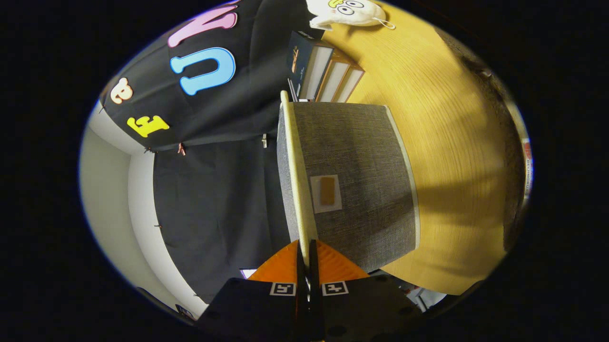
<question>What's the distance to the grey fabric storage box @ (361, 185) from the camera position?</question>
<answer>16.3 cm</answer>
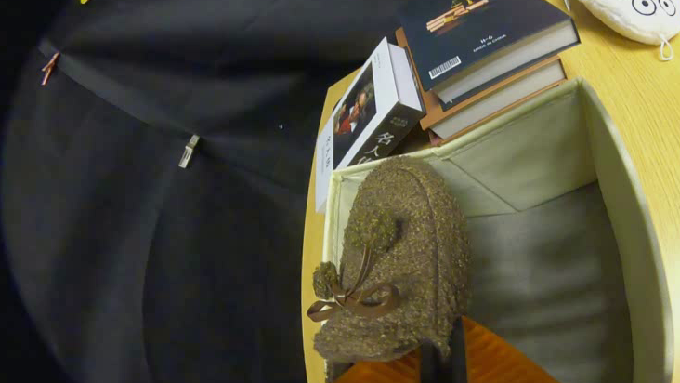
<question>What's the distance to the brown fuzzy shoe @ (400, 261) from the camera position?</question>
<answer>13.1 cm</answer>
